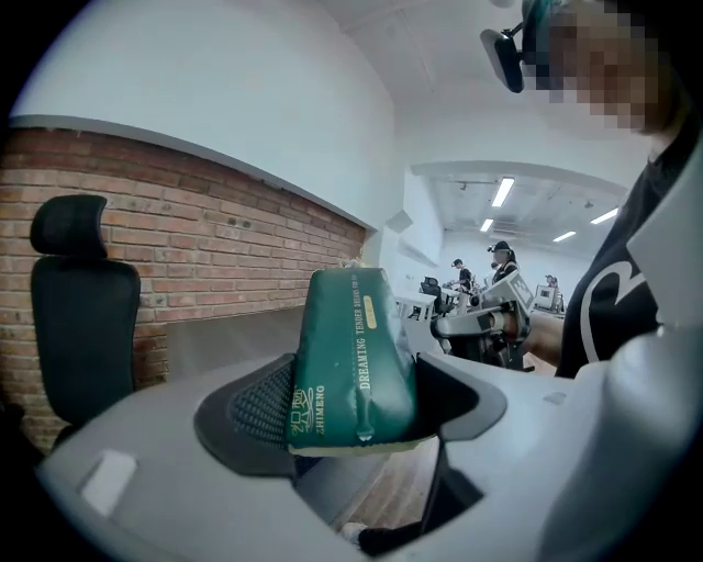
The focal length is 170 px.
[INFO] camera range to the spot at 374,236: 1.496 metres
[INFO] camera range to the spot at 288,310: 0.930 metres
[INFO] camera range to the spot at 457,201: 3.654 metres
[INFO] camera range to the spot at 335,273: 0.145 metres
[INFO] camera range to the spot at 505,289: 0.197 metres
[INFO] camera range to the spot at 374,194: 1.293 metres
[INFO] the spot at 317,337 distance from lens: 0.107 metres
